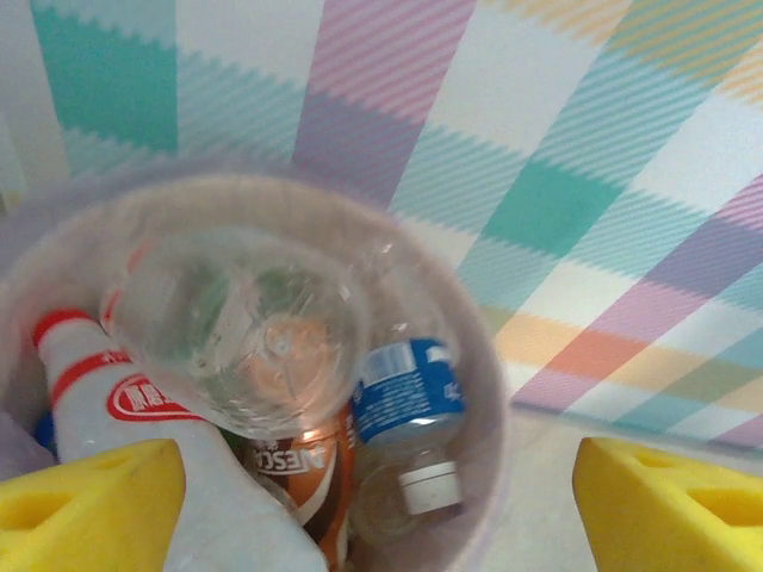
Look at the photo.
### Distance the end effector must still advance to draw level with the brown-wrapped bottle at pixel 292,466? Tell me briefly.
About 10.5 cm along the axis.

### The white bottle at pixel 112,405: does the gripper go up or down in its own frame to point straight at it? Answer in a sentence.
In the gripper frame, the vertical direction toward the white bottle at pixel 112,405 is down.

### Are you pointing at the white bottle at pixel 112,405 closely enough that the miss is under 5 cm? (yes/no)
No.

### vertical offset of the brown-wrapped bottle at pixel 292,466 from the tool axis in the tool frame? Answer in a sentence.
I'd say 11.3 cm down.

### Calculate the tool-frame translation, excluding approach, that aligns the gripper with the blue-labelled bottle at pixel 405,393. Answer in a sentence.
Go 1.6 cm to the right and 8.9 cm down.

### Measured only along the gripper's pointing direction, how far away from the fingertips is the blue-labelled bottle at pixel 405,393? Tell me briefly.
Still 13.2 cm.

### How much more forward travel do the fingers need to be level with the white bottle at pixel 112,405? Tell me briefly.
Around 8.4 cm to go.

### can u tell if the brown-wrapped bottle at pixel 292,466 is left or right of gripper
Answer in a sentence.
I'd say left.

